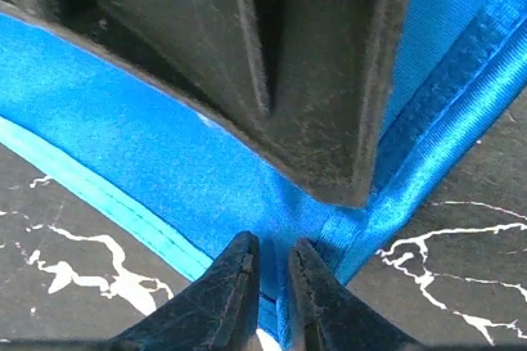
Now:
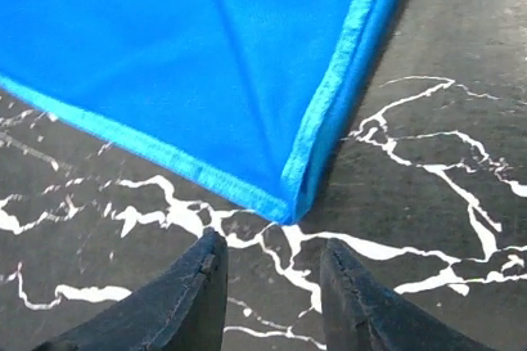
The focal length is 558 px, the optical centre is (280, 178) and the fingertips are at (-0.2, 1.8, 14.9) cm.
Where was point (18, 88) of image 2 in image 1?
out of view
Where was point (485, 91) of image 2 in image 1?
out of view
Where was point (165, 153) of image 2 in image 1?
[126, 210]
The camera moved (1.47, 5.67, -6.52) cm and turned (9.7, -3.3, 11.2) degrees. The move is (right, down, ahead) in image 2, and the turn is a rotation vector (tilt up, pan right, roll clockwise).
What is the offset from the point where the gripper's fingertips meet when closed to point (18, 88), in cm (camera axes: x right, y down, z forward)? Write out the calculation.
Same point in image 1: out of view, so can't triangulate
Estimated depth ≈ 23.6 cm
Right of the camera ≈ -11.2 cm
Down from the camera ≈ -3.9 cm
Offset = (right, down, depth) - fingertips = (-11.2, -3.9, 23.6) - (-0.2, 1.8, 14.9) = (-11.0, -5.7, 8.7) cm
Between the fingers? no
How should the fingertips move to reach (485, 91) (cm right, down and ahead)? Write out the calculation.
Same point in image 1: out of view, so can't triangulate
Estimated depth ≈ 19.9 cm
Right of the camera = (x - centre x) · depth / focal length = (485 - 280) · 19.9 / 558 = 7.3 cm
Down from the camera = (y - centre y) · depth / focal length = (91 - 178) · 19.9 / 558 = -3.1 cm
Offset = (right, down, depth) - fingertips = (7.3, -3.1, 19.9) - (-0.2, 1.8, 14.9) = (7.5, -4.9, 5.0) cm
Between the fingers? no
